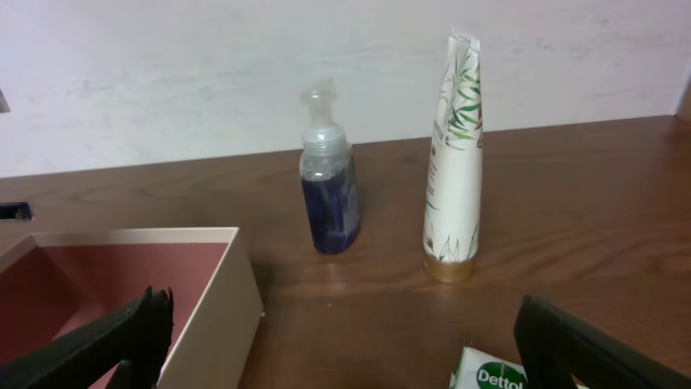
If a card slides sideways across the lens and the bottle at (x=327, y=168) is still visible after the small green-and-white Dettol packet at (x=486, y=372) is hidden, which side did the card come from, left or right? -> Right
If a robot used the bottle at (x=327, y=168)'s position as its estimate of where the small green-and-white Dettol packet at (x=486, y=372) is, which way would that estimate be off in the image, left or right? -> Left
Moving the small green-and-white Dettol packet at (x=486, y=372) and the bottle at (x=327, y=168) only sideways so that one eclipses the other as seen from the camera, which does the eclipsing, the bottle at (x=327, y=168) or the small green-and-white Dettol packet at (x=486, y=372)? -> The small green-and-white Dettol packet
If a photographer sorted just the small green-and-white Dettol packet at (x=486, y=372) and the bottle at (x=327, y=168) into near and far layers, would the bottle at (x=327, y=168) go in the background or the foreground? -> The background
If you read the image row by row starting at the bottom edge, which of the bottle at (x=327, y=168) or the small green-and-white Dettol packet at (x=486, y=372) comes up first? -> The small green-and-white Dettol packet
